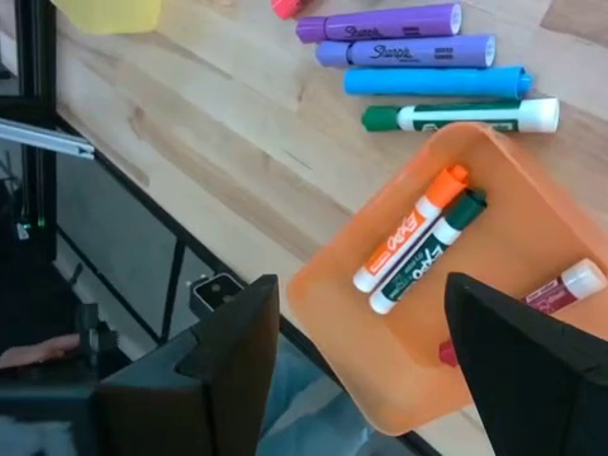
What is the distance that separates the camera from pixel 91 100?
1.807 ft

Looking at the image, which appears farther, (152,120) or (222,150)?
(152,120)

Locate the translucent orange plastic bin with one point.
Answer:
(561, 228)

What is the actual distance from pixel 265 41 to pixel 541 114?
0.226 metres

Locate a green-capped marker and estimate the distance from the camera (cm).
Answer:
[427,253], 27.1 cm

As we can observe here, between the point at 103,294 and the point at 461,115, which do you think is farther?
the point at 103,294

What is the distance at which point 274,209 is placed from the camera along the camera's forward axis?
1.256ft

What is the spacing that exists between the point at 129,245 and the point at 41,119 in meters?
1.848

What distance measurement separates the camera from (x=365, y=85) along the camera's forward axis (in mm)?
277

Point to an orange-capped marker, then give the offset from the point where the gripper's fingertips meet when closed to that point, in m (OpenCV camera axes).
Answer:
(411,228), offset (0.055, -0.017, 0.167)

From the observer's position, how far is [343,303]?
1.034ft

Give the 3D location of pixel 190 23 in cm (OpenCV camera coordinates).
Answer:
(-10.7, -19.4, 39.6)

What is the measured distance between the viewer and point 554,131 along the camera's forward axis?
21.6 centimetres

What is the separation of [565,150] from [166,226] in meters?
0.421

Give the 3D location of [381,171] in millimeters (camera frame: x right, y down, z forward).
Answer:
(58, -42, 302)

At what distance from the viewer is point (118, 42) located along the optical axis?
0.480 metres

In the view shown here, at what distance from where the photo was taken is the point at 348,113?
308mm

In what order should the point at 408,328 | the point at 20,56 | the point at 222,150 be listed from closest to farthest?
1. the point at 408,328
2. the point at 222,150
3. the point at 20,56

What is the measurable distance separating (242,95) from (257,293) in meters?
0.314

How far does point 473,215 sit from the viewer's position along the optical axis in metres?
0.251
